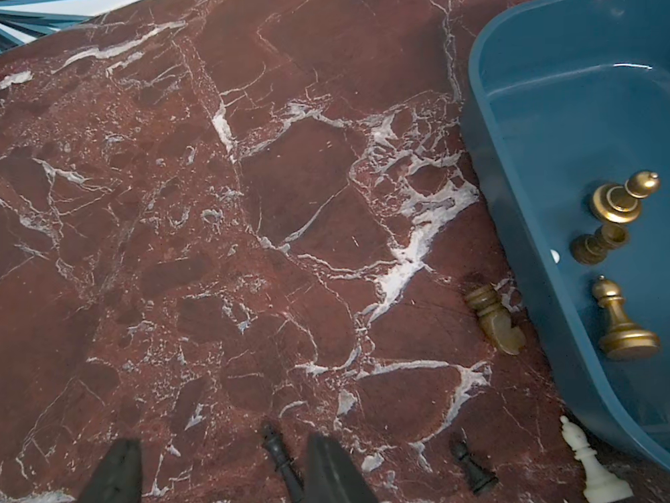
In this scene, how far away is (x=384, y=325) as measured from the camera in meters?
0.306

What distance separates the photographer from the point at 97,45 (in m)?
0.360

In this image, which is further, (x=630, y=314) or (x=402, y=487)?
(x=630, y=314)

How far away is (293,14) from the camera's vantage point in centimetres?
37.4

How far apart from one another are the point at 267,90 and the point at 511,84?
0.174 metres

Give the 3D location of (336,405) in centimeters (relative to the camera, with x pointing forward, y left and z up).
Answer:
(29.1, 0.3, -8.6)

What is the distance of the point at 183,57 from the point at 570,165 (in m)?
0.296

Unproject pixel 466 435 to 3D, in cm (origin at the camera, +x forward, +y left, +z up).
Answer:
(29.2, -6.8, -9.5)

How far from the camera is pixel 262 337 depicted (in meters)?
0.299

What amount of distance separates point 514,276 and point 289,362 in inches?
5.61

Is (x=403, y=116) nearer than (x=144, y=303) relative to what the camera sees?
No

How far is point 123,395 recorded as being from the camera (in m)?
0.282

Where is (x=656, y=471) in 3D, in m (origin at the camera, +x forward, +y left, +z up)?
(0.294, -0.158, -0.103)

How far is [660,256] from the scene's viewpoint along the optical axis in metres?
0.323

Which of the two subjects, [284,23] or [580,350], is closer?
[580,350]

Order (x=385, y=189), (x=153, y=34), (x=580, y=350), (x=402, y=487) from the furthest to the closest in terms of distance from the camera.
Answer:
(x=153, y=34), (x=385, y=189), (x=402, y=487), (x=580, y=350)

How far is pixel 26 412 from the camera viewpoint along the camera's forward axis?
0.274 metres

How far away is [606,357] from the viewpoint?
0.303 metres

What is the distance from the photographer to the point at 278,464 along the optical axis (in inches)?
10.64

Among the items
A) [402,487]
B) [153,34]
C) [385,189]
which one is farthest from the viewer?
[153,34]

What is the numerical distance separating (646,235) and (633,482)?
0.427 feet

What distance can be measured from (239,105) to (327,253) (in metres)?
0.134

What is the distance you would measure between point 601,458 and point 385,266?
140 millimetres
